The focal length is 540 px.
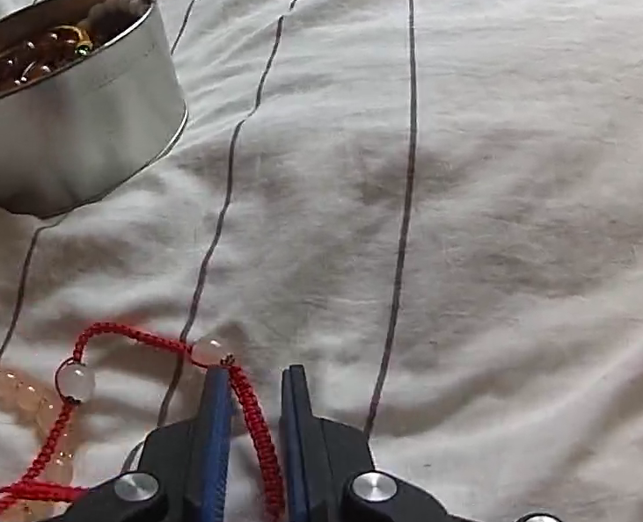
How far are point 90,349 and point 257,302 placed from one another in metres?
0.047

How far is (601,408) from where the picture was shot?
0.356ft

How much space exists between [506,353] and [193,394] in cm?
7.6

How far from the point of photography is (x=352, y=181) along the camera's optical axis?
0.150 metres

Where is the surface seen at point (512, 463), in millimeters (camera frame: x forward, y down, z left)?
(107, 44, -42)

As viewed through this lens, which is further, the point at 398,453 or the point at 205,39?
the point at 205,39

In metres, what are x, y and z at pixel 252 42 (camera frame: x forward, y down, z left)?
(0.212, -0.091, 0.027)

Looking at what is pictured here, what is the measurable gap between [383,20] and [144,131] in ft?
0.342

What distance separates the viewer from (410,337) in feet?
0.423

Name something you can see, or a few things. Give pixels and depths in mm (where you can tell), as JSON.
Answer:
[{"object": "red cord bracelet", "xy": [126, 340]}, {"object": "tin", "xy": [63, 121], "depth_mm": 149}]

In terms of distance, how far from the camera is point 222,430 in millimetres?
99

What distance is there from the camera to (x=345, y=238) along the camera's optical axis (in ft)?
0.469

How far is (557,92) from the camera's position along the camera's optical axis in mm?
160

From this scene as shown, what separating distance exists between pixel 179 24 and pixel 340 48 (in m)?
0.093

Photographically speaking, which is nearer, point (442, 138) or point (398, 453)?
point (398, 453)

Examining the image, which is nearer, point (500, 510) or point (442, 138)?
point (500, 510)

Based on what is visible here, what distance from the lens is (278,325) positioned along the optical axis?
0.134 meters

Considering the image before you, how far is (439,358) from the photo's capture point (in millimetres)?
125
